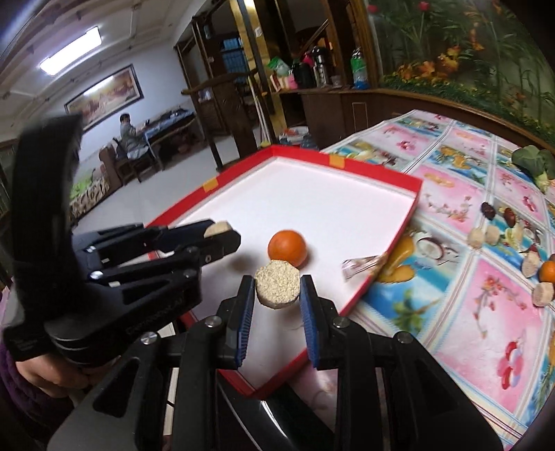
Distance of the surface at (127, 77) from the lens? Reply in plain English. Answer: The camera is separated from the surface at (127, 77) by 290.2 centimeters.
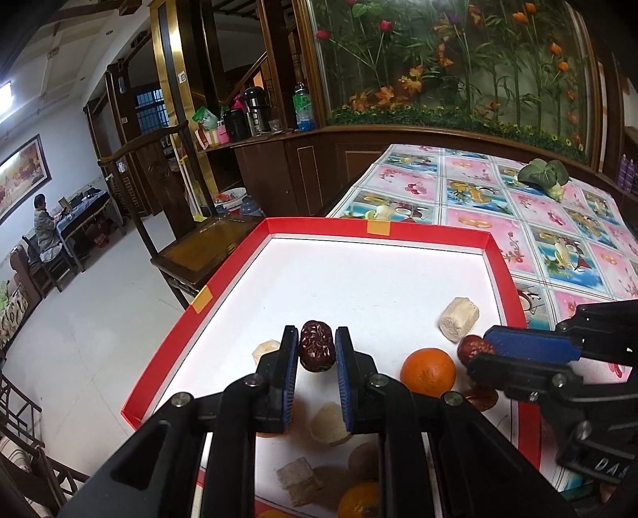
Distance of the surface at (175, 328) from the lens? Reply in plain English. Answer: The camera is separated from the surface at (175, 328) by 17.3 centimeters.
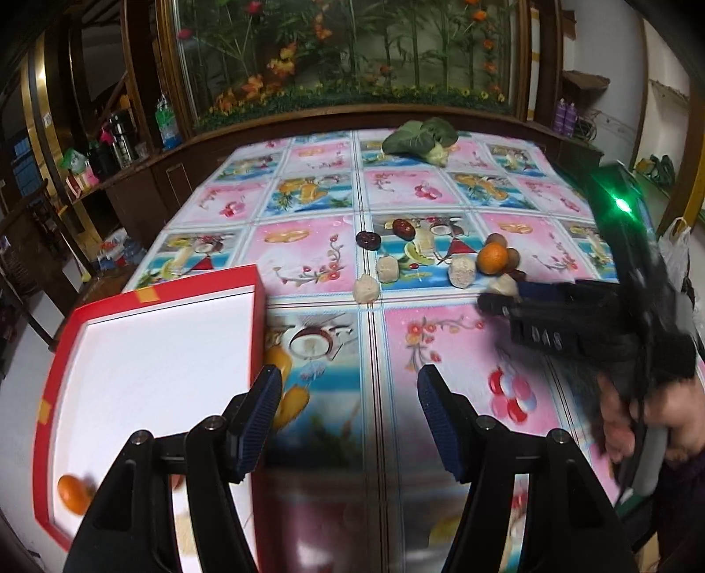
Distance of the surface at (492, 351) from the lens? Reply in plain English. Answer: The camera is separated from the surface at (492, 351) by 18.8 centimeters.
